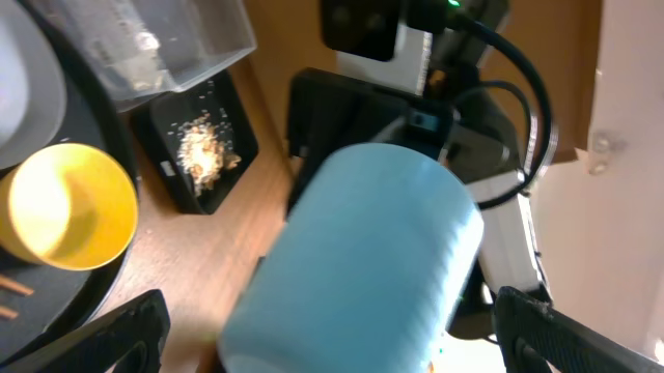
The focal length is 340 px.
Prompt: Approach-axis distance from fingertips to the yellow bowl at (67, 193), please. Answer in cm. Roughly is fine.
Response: The yellow bowl at (67, 193) lies ahead of the gripper tips, along the gripper axis, by 24 cm.

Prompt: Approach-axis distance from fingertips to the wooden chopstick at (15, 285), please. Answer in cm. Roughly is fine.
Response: The wooden chopstick at (15, 285) lies ahead of the gripper tips, along the gripper axis, by 15 cm.

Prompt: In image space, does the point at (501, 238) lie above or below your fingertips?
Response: The point at (501, 238) appears above the fingertips in the image.

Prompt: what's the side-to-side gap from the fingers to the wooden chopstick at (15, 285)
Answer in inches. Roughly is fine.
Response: Relative to the jaws, the side-to-side position of the wooden chopstick at (15, 285) is 11 in to the left.

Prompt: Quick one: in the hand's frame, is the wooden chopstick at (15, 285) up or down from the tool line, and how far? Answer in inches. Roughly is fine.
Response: The up/down move of the end effector in its own frame that lines it up with the wooden chopstick at (15, 285) is 5 in down.

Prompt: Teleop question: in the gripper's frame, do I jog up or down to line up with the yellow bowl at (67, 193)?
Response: For pointing at the yellow bowl at (67, 193), the required vertical shift in the end effector's frame is down.

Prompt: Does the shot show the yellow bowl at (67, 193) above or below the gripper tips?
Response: In the shot, the yellow bowl at (67, 193) is above the gripper tips.

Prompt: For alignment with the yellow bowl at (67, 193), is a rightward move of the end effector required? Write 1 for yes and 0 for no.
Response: 0

